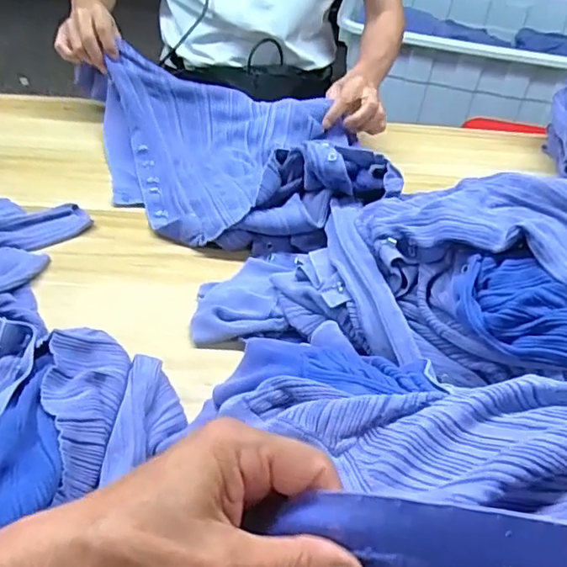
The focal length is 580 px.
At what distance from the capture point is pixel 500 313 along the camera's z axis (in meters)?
0.51

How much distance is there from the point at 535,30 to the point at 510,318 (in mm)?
2014

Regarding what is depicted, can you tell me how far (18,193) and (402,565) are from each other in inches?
27.17

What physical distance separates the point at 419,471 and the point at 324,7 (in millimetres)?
964

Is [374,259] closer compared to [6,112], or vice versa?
[374,259]

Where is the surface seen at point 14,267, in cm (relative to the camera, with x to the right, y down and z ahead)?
(-29.4, -1.8, 63.4)

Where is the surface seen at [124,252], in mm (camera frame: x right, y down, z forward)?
(-188, -36, 686)

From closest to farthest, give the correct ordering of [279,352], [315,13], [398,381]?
[398,381], [279,352], [315,13]

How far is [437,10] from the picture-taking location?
2.16 metres

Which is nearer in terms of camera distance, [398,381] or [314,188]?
[398,381]

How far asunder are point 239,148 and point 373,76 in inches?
11.16

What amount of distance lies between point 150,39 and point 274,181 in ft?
2.00

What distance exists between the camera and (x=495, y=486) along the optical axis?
0.26 meters

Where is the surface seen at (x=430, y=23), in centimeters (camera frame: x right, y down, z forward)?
(46.4, -82.2, 183.2)

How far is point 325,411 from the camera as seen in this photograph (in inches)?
12.97

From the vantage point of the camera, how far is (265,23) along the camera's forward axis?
1000 millimetres

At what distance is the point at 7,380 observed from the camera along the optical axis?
0.48 m

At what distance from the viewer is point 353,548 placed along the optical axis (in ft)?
0.75

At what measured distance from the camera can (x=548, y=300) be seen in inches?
19.77

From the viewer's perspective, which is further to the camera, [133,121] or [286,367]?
[133,121]

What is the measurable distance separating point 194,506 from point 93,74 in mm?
856

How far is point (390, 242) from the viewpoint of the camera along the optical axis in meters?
0.57

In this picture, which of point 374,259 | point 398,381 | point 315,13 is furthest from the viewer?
point 315,13
